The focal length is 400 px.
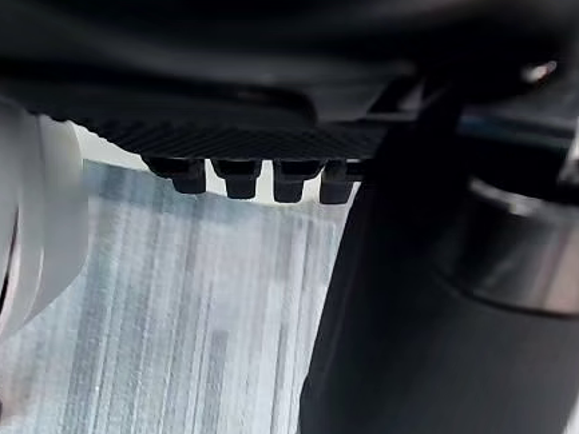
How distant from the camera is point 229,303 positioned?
627mm

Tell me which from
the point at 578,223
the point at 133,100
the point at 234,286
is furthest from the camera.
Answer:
the point at 234,286

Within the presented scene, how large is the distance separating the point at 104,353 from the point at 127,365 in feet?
0.119

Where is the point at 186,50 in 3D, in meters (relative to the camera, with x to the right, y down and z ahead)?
(-0.013, -0.021, 0.052)

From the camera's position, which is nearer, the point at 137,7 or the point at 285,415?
the point at 137,7

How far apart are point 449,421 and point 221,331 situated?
0.603 metres

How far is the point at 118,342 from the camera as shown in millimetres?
540

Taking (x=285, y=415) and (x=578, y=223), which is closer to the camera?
(x=578, y=223)

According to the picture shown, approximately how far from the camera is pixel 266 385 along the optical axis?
2.128ft

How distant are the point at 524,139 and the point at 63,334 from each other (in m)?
0.589

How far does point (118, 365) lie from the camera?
538 mm

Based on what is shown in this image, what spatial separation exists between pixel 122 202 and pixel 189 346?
236 mm

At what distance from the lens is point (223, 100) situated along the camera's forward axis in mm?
57

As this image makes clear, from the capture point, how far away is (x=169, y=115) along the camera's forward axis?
66mm

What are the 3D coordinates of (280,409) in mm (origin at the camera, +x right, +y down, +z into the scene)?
(-17, 329, 657)

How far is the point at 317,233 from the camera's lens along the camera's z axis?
28.48 inches

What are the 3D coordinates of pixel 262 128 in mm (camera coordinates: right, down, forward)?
(-4, -14, 64)

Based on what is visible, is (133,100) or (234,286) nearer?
(133,100)

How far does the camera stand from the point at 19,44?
0.243ft

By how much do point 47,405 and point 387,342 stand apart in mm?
595

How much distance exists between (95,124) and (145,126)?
10 millimetres

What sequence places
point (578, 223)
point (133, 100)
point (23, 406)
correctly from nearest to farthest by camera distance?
point (578, 223) < point (133, 100) < point (23, 406)

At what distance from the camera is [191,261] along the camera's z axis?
602 mm
